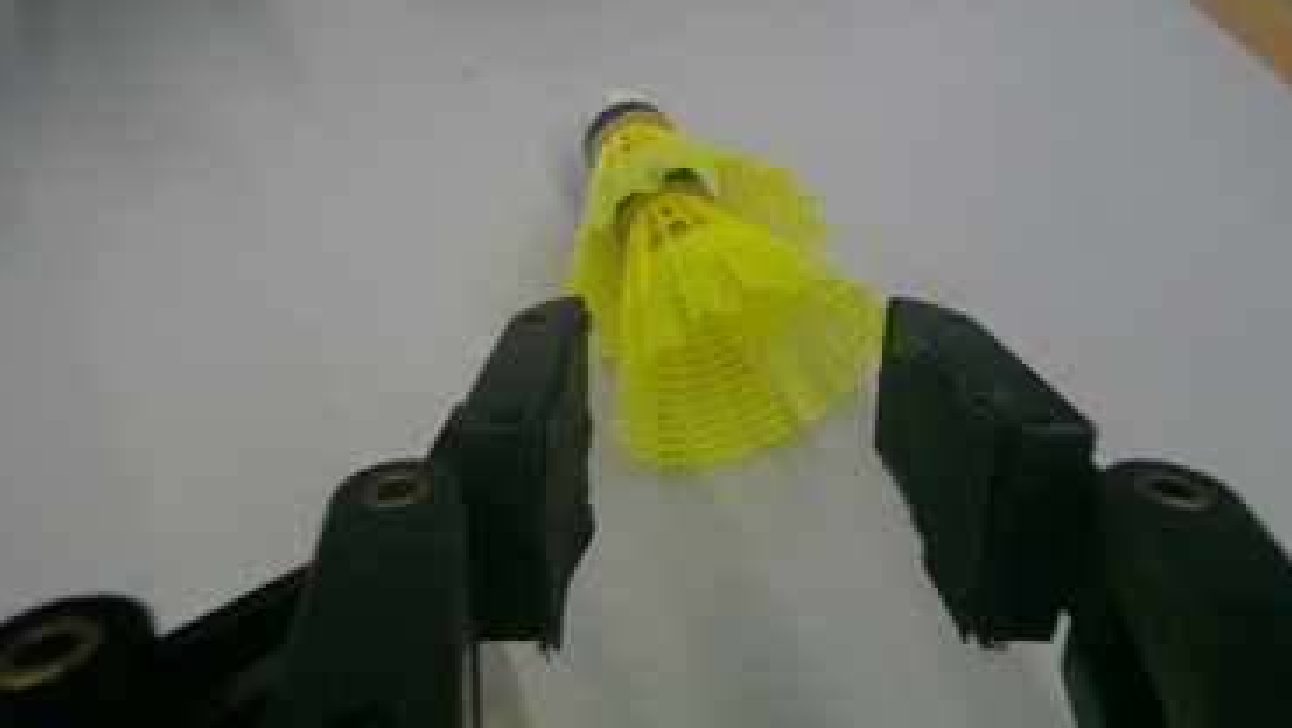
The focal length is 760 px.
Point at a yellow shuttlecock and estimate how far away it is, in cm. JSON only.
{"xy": [737, 334], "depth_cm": 19.6}
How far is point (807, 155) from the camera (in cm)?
24.6
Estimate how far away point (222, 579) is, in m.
0.162
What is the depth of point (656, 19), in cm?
27.0
